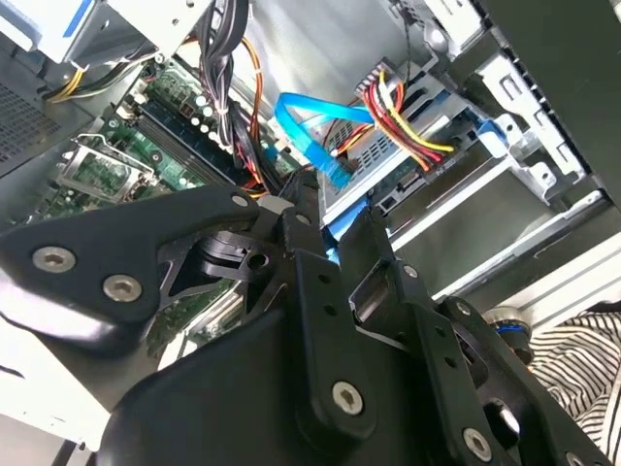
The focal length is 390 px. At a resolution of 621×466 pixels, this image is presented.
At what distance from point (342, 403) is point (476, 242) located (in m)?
0.233

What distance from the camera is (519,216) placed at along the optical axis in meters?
0.240

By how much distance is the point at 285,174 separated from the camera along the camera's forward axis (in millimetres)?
301

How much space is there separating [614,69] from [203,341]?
1.471ft

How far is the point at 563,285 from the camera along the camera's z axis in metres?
0.444

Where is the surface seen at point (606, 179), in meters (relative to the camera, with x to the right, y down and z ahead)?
(0.143, -0.025, 0.182)

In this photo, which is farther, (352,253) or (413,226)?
(413,226)

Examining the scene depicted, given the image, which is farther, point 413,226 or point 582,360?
point 582,360

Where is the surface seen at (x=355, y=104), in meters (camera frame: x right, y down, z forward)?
(0.038, -0.102, 0.309)

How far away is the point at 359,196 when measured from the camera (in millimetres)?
225

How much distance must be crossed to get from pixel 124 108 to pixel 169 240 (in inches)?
10.60

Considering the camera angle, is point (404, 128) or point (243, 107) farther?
point (243, 107)

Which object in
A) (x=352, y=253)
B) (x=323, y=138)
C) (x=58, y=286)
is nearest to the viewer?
(x=58, y=286)

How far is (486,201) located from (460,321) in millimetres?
196

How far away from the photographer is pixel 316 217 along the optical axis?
12.2 cm

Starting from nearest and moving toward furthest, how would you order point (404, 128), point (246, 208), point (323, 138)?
point (246, 208)
point (404, 128)
point (323, 138)

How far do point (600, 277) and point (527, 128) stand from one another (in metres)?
0.351

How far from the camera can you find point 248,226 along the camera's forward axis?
4.33 inches

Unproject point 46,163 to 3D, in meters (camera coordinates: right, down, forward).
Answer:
(-0.204, -0.053, 0.296)

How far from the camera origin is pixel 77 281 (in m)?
0.063

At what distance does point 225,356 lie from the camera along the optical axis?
67 millimetres

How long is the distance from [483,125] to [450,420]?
0.523 feet

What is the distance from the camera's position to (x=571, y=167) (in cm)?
18.5
